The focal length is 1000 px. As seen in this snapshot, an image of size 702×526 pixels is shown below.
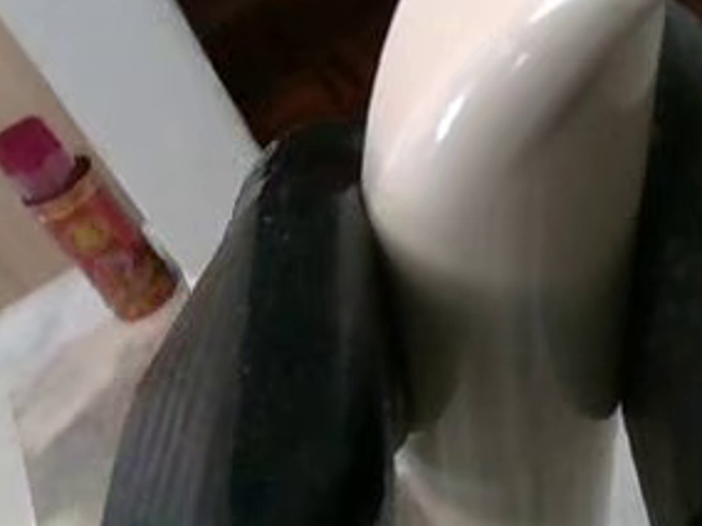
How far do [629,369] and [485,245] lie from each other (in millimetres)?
17

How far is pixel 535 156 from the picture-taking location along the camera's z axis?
0.061 m

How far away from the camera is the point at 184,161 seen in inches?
39.70

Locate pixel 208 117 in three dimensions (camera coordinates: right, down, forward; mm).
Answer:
(-140, -146, 992)

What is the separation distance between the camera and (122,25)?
2.998 feet

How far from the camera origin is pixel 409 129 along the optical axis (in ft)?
0.216

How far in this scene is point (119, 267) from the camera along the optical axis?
1.309 meters

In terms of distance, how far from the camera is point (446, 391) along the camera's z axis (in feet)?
0.265

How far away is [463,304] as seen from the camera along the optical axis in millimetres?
72

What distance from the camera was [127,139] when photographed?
974 mm

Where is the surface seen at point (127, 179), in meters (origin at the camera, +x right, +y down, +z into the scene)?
(-0.221, -0.085, 0.998)

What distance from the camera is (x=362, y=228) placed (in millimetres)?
73

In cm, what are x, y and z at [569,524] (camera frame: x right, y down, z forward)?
(2.2, 2.6, 10.3)

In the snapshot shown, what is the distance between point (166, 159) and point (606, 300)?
95.6cm
